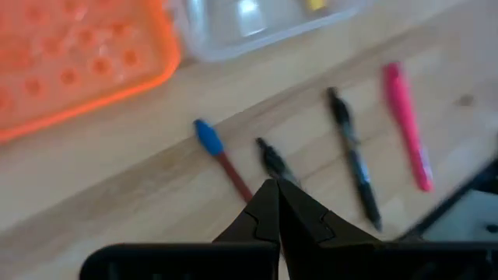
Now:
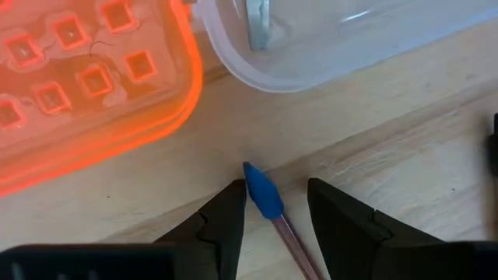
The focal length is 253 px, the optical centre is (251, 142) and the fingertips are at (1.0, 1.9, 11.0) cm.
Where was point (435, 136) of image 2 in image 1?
[303, 103]
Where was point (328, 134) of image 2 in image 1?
[246, 101]
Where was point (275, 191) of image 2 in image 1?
[217, 137]
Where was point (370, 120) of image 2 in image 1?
[268, 92]
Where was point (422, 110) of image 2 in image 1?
[293, 88]
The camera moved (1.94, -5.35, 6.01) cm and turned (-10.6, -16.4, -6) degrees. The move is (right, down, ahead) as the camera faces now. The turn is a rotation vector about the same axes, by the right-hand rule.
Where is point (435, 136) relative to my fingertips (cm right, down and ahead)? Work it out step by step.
Match in image 1: (303, 103)
Lens distortion: small
Without the rotation = (303, 103) rotated by (10.6, 16.4, 6) degrees = (398, 56)
Shift in y = 56 - 136 = -80 px
Pixels from centre = 56 - 142 = -86 px
Depth = (focal length * move down - pixels from centre * move ahead) / shift = (253 * (-5.35) - (-86) * 6.01) / (-80) = (-1353.55 - (-516.86)) / (-80) = -836.69 / (-80) = 10.5 cm
Right of the camera = (x - centre x) * depth / focal length = (435 - 251) * 10.5 / 253 = 7.6 cm
Down from the camera = (y - centre y) * depth / focal length = (136 - 142) * 10.5 / 253 = -0.2 cm
Offset = (right, down, depth) - fingertips = (7.6, -0.2, 10.5) - (1.0, 1.9, 11.0) = (6.6, -2.1, -0.5) cm
Is that point where the fingertips would close? no
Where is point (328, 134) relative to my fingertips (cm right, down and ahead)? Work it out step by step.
Match in image 1: (246, 101)
Lens distortion: small
Without the rotation = (246, 101) rotated by (10.6, 16.4, 6) degrees = (329, 52)
Shift in y = 52 - 134 = -82 px
Pixels from centre = 52 - 142 = -90 px
Depth = (focal length * move down - pixels from centre * move ahead) / shift = (253 * (-5.35) - (-90) * 6.01) / (-82) = (-1353.55 - (-540.9)) / (-82) = -812.65 / (-82) = 9.9 cm
Right of the camera = (x - centre x) * depth / focal length = (328 - 251) * 9.9 / 253 = 3.0 cm
Down from the camera = (y - centre y) * depth / focal length = (134 - 142) * 9.9 / 253 = -0.3 cm
Offset = (right, down, depth) - fingertips = (3.0, -0.3, 9.9) - (1.0, 1.9, 11.0) = (2.0, -2.2, -1.1) cm
Is that point where the fingertips would close? no
